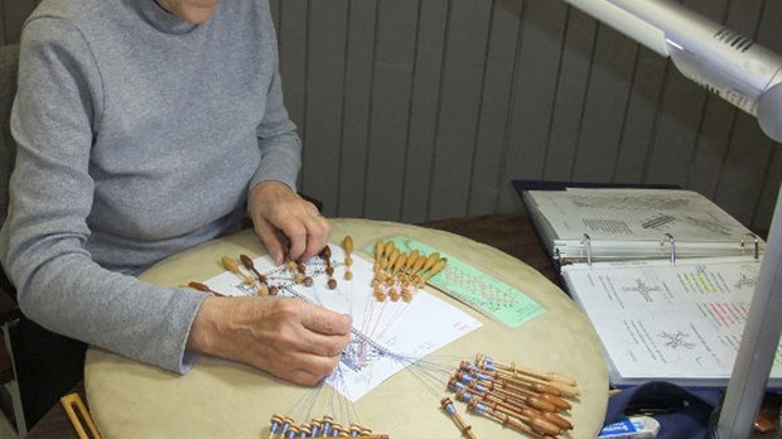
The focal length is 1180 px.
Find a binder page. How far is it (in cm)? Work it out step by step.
Position in the image: (636, 216)
Endpoints: (535, 206), (749, 231)
Size in the image = √((749 − 535)² + (231 − 206)²) = 215 px
Physical size ≈ 27.7 cm
Distance from the camera = focal length × physical size ÷ size in the image = 1180 × 27.7 ÷ 215 = 152.0 cm
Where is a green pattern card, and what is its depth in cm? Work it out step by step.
Position in the image: (476, 288)
Endpoints: (372, 246), (531, 318)
Size in the image = √((531 − 372)² + (318 − 246)²) = 175 px
Physical size ≈ 19.1 cm
Distance from the camera = focal length × physical size ÷ size in the image = 1180 × 19.1 ÷ 175 = 128.8 cm
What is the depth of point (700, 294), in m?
1.347
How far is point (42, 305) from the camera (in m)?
1.192
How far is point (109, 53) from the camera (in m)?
1.255
